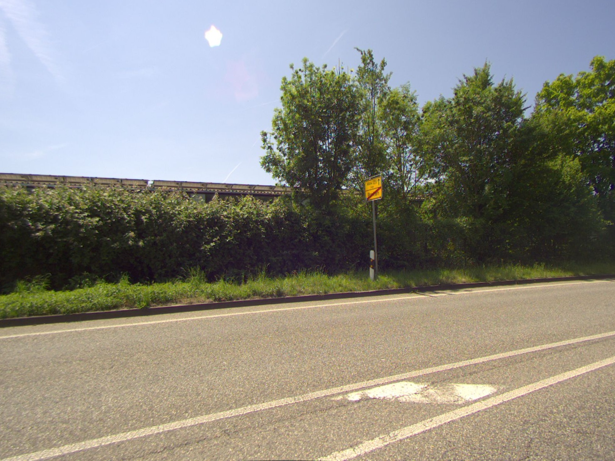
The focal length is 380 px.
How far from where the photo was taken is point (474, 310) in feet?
25.0

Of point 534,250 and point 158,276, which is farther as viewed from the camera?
point 534,250

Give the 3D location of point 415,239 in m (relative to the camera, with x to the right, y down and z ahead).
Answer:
(4.35, 0.36, 15.56)

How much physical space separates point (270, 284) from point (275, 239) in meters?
3.47

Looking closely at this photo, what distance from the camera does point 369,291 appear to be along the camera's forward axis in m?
9.62

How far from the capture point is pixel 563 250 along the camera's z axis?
2056 centimetres

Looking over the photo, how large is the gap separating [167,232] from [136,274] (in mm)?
1431

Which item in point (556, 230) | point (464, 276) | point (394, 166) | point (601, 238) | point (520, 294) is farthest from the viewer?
point (601, 238)

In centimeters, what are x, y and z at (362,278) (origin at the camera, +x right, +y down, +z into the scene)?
(151, 127, 1051)

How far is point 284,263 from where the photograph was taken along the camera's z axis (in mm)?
12085

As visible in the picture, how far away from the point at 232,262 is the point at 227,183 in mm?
15472

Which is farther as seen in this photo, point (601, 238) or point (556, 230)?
point (601, 238)

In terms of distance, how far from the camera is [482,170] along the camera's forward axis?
18446 millimetres

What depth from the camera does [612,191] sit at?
24.7 meters

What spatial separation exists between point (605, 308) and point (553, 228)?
13.3 meters

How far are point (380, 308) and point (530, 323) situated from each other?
2.57m

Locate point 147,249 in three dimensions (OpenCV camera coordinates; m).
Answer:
(-4.14, 0.46, 9.55)

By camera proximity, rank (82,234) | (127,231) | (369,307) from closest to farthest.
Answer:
(369,307), (82,234), (127,231)

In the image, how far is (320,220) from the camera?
12899 millimetres

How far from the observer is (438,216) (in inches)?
775

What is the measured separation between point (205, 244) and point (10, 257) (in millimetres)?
4629

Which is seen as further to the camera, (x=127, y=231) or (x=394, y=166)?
(x=394, y=166)

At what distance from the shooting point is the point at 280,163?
15.6m
